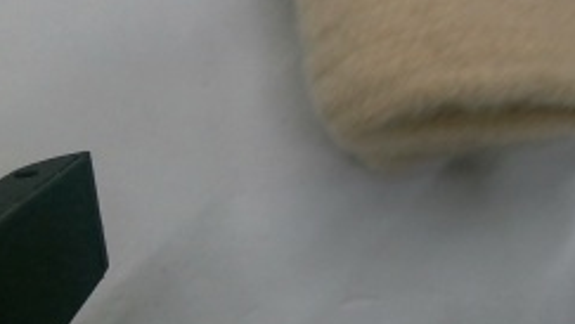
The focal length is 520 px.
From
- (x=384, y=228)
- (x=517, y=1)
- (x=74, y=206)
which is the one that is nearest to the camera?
(x=74, y=206)

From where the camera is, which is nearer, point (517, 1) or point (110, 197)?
point (517, 1)

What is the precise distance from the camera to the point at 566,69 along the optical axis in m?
0.10

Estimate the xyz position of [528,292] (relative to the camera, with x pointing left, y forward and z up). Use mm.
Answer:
(-58, 119, -31)

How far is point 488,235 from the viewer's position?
125mm

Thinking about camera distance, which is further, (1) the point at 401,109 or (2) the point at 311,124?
(2) the point at 311,124

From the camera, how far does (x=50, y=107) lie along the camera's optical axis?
136mm

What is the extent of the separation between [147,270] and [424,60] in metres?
0.08

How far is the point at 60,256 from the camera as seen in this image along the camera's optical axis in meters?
0.08

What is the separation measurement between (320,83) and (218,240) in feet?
0.14

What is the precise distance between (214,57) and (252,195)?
4.3 centimetres

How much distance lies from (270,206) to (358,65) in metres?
0.04

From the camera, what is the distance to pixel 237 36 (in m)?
0.15

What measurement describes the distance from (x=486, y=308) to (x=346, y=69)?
0.213 ft

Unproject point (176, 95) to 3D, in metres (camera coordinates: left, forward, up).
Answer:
(0.029, 0.139, 0.017)

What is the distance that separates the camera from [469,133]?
0.10 metres

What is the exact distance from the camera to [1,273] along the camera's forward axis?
0.07m

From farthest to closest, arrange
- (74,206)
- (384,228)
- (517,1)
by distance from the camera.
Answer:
1. (384,228)
2. (517,1)
3. (74,206)

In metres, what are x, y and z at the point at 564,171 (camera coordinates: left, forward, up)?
(-0.076, 0.135, -0.003)

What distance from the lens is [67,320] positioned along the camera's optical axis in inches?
3.04

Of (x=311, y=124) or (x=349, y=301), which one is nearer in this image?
(x=349, y=301)

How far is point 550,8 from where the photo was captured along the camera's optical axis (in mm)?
101

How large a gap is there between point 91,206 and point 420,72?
62mm
